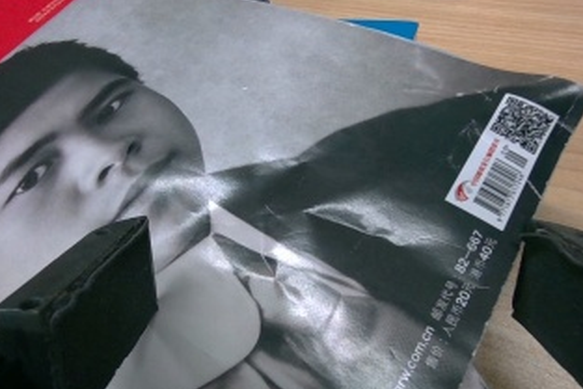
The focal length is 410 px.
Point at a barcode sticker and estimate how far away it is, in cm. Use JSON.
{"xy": [488, 185], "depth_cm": 9.8}
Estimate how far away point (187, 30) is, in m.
0.155
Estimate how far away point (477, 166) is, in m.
0.101
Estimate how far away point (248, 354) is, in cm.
8.1
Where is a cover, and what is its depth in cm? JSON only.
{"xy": [328, 157], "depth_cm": 11.2}
